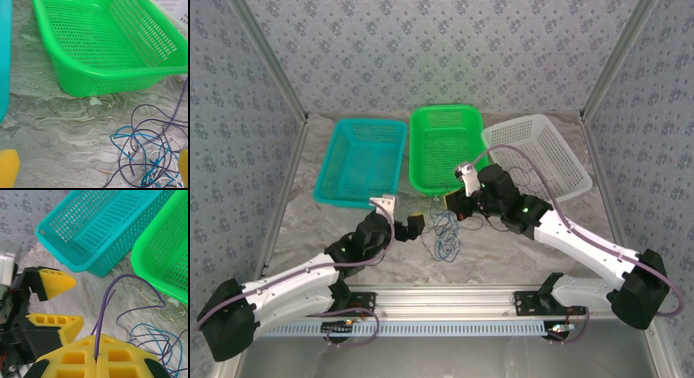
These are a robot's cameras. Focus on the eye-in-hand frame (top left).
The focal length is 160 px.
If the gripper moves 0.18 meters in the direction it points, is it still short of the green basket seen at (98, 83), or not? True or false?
False.
